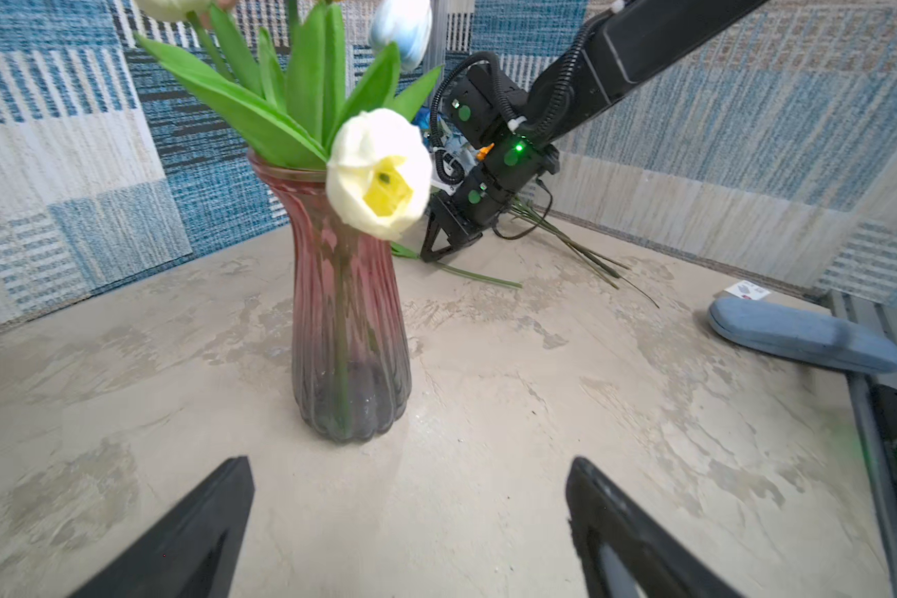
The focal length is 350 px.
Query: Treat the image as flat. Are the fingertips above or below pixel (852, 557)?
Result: above
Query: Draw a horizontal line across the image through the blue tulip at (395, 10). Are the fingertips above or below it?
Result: below
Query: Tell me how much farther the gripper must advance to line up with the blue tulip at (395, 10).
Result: 18.4 centimeters
